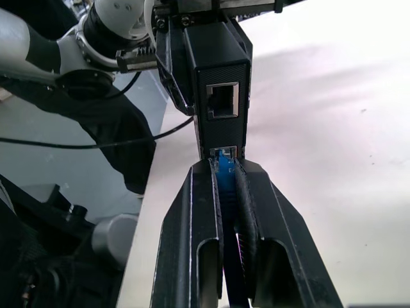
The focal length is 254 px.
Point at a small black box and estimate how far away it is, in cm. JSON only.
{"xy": [218, 90], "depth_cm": 9.1}
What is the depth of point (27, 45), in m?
0.253
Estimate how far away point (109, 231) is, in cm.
39.0
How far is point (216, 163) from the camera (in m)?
0.090
